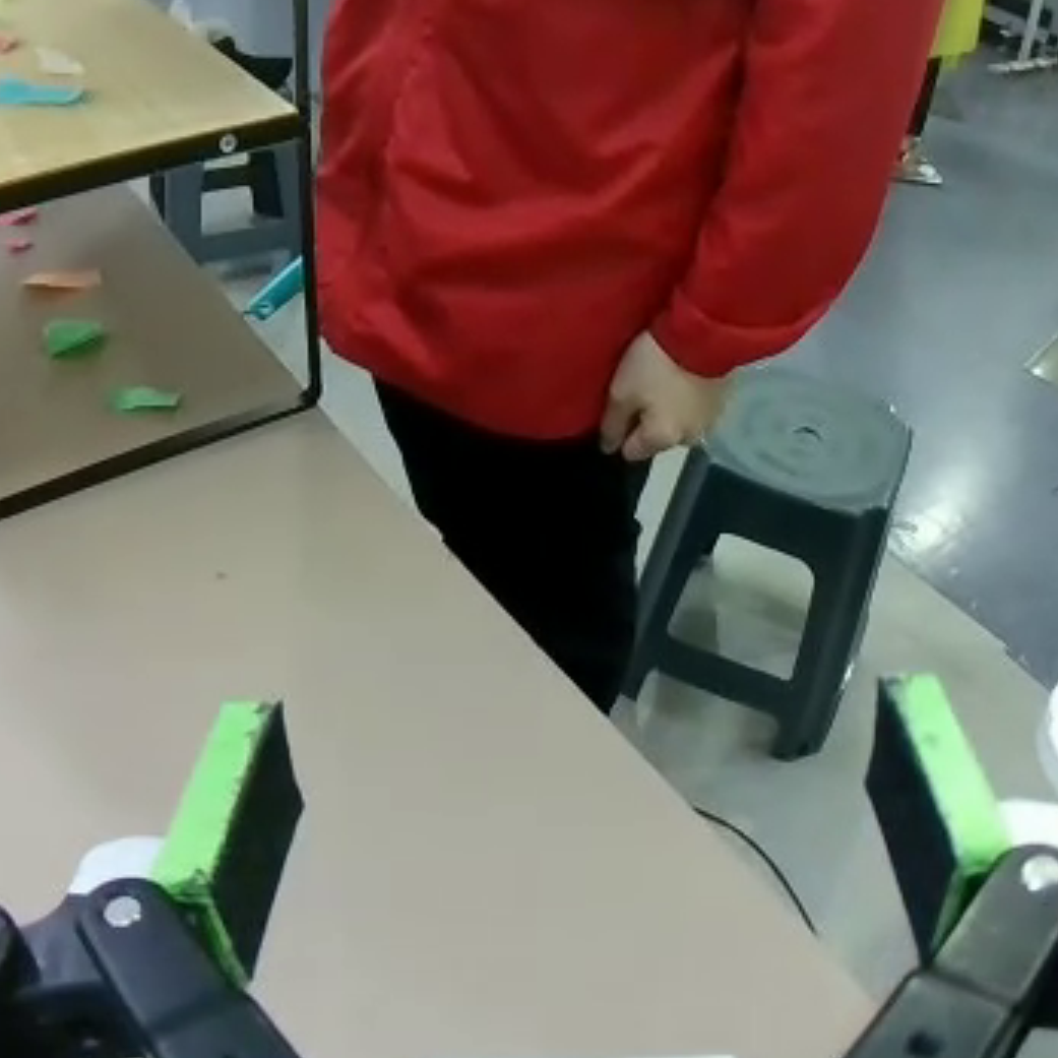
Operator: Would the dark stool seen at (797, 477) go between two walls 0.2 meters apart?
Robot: No.
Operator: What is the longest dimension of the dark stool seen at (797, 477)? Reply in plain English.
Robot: It's 0.43 meters long.
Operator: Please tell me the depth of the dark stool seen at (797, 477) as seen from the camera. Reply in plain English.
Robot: Around 1.26 meters.
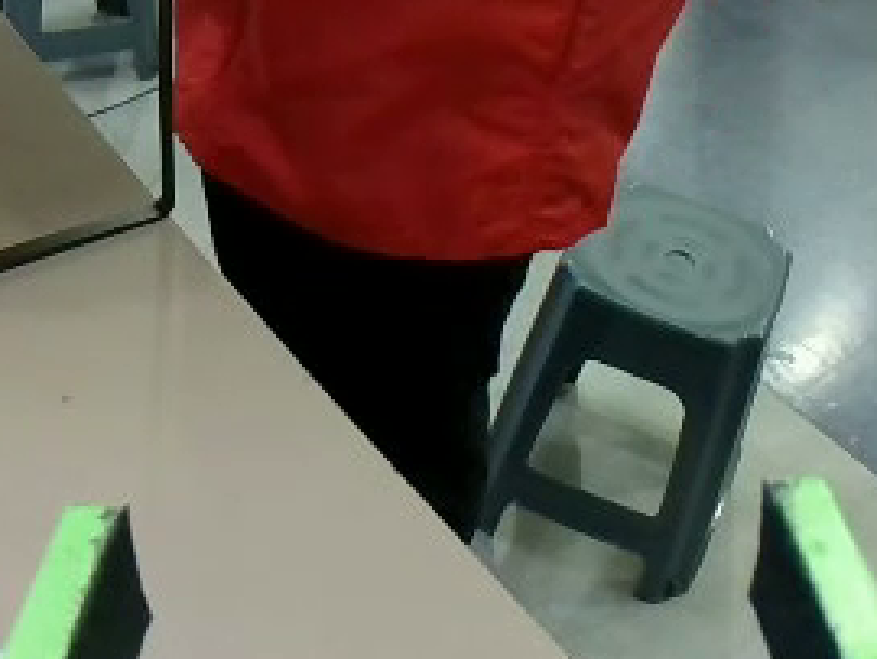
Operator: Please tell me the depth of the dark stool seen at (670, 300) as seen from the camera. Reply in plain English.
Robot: Around 1.27 meters.
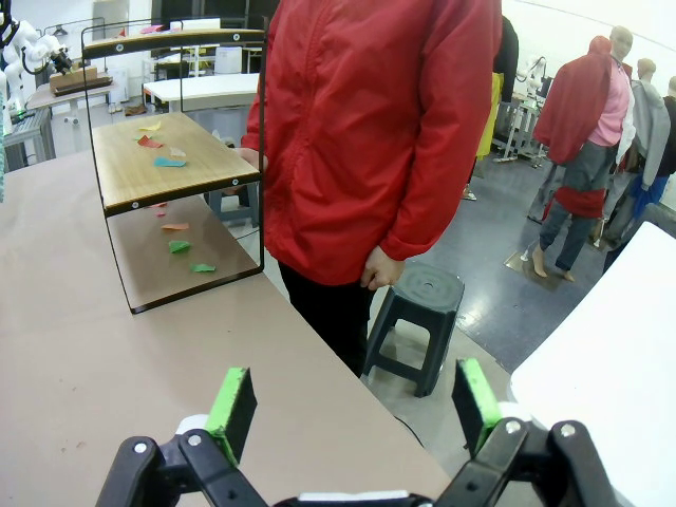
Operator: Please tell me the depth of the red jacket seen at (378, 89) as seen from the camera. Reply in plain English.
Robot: Around 0.52 meters.
